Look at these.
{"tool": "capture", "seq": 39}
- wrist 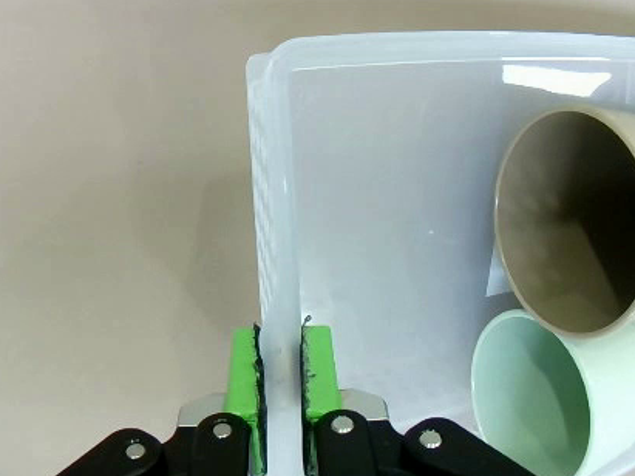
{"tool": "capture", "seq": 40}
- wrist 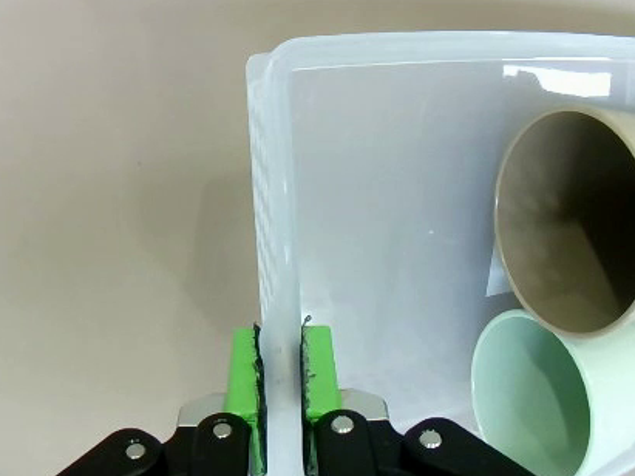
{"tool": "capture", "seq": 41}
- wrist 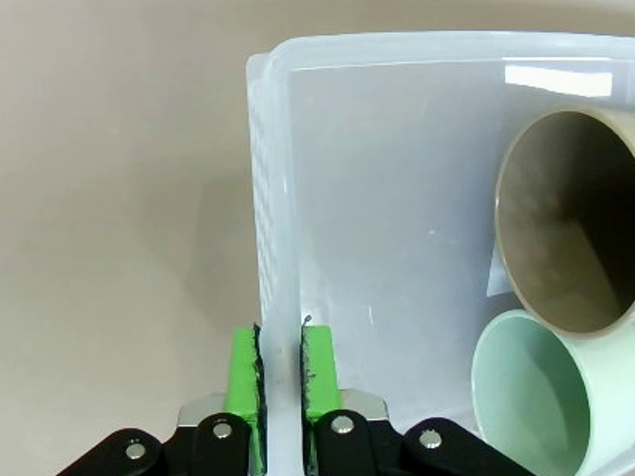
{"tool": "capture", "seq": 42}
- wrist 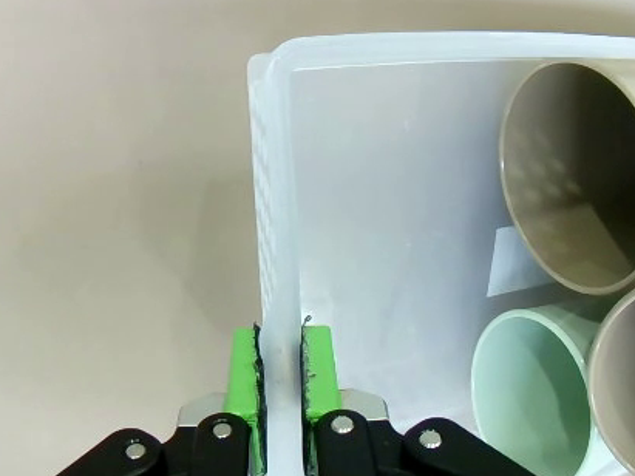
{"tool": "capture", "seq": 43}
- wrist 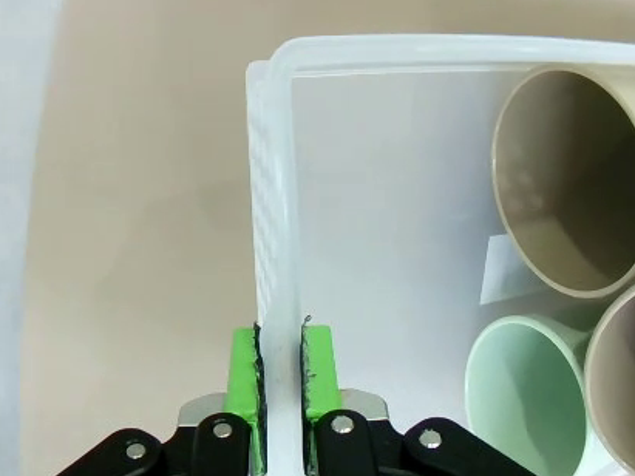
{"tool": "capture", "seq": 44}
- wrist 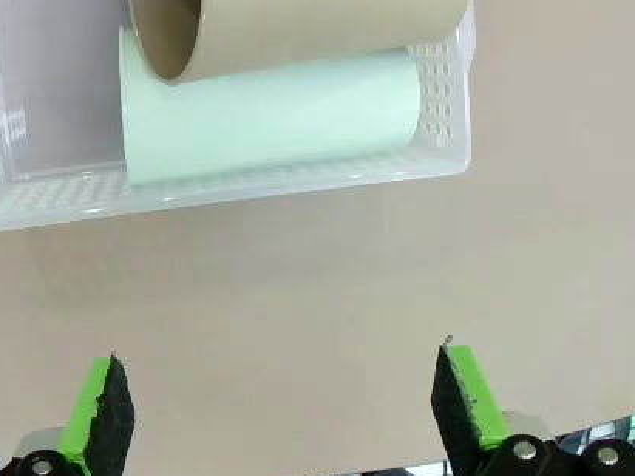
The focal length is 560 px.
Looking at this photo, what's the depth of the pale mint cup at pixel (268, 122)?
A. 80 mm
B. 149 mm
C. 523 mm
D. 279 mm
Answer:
D
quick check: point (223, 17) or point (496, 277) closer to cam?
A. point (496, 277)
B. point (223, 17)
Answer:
B
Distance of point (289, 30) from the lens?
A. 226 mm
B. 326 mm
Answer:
A
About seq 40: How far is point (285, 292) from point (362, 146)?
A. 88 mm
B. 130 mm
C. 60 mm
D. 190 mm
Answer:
A
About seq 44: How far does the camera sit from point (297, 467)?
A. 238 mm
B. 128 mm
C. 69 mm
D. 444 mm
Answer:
D
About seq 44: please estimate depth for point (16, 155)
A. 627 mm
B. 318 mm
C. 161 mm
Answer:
B
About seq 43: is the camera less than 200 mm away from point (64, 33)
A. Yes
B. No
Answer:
B
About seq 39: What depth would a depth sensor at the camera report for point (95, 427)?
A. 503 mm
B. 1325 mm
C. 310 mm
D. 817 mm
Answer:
C
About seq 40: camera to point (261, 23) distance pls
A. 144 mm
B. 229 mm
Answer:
B
